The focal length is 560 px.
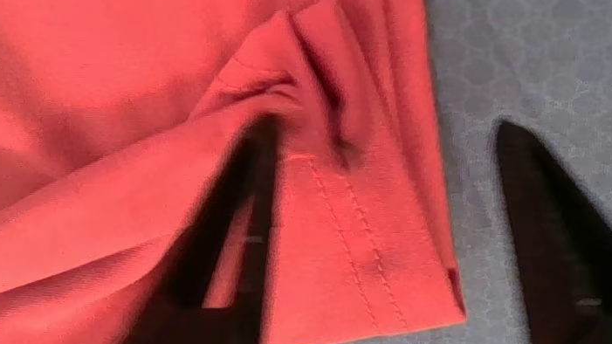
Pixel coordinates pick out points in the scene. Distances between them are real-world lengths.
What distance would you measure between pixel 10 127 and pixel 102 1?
0.121 ft

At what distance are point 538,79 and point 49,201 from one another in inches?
4.47

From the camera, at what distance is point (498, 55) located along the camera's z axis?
125mm

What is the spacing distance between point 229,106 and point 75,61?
35 mm

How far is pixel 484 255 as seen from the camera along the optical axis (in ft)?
0.530

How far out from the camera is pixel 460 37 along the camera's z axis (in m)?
0.123

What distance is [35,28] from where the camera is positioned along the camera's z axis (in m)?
0.117

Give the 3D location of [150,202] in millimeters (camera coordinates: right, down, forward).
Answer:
(-34, 6, 125)

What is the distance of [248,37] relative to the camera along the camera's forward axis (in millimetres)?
114

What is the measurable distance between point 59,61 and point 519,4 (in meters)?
0.099

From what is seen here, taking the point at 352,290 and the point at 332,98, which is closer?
the point at 332,98

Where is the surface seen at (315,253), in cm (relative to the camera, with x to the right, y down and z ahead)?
(0.3, 2.1, 14.5)

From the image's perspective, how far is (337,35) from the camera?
4.35 inches

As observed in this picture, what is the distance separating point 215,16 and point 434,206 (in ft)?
0.228

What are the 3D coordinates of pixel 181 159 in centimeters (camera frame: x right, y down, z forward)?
(-2.6, -0.3, 12.0)

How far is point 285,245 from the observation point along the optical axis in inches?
5.75

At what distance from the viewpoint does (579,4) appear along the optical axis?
11.7cm

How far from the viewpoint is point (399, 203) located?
0.132 m

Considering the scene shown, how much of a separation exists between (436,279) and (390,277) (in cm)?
1.1
